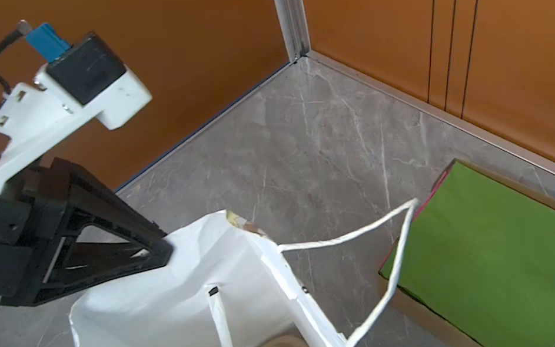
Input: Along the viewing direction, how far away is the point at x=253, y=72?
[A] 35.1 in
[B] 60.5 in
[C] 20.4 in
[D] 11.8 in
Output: A
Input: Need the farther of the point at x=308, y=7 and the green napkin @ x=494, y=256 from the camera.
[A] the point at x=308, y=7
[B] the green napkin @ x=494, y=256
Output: A
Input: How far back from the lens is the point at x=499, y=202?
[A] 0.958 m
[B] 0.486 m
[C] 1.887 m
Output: B
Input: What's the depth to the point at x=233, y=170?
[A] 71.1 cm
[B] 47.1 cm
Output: A
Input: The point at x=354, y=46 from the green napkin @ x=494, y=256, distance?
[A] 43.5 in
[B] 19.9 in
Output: B
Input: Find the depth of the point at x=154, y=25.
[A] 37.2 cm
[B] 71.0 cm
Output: B
